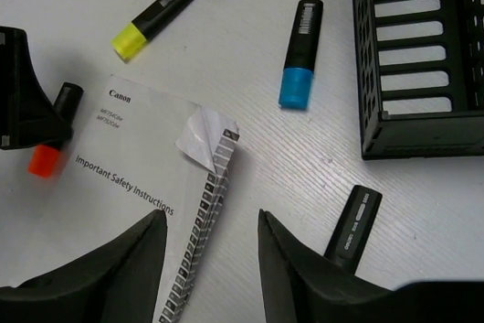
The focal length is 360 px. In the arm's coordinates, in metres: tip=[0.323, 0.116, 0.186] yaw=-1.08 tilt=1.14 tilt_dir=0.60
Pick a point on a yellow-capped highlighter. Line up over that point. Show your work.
Yellow-capped highlighter: pixel (154, 18)
Where the gripper would land: (266, 243)
Error right in the image ≈ -0.109 m
Error up in the image ≈ 0.228 m
Image right, in the arm's axes = (cos(yaw), sin(yaw)) = (cos(-1.08), sin(-1.08)) = (0.471, -0.882)
Image up, in the arm's axes = (-sin(yaw), cos(yaw)) = (0.882, 0.471)
Move = error right × image right + error up × image up = -0.109 × (0.471, -0.882) + 0.228 × (0.882, 0.471) = (0.150, 0.204) m
Goal = tip + move = (0.323, 0.116) + (0.150, 0.204) = (0.473, 0.320) m
Distance to move = √(0.150² + 0.204²) = 0.253 m
Already lined up (within 0.02 m)? 0.253 ≥ 0.02, so no
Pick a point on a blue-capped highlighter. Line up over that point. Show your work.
Blue-capped highlighter: pixel (299, 56)
Where the gripper would land: (266, 243)
Error right in the image ≈ 0.037 m
Error up in the image ≈ 0.164 m
Image right, in the arm's axes = (cos(yaw), sin(yaw)) = (cos(-1.08), sin(-1.08)) = (0.471, -0.882)
Image up, in the arm's axes = (-sin(yaw), cos(yaw)) = (0.882, 0.471)
Move = error right × image right + error up × image up = 0.037 × (0.471, -0.882) + 0.164 × (0.882, 0.471) = (0.162, 0.045) m
Goal = tip + move = (0.323, 0.116) + (0.162, 0.045) = (0.485, 0.161) m
Distance to move = √(0.162² + 0.045²) = 0.168 m
Already lined up (within 0.02 m)? 0.168 ≥ 0.02, so no
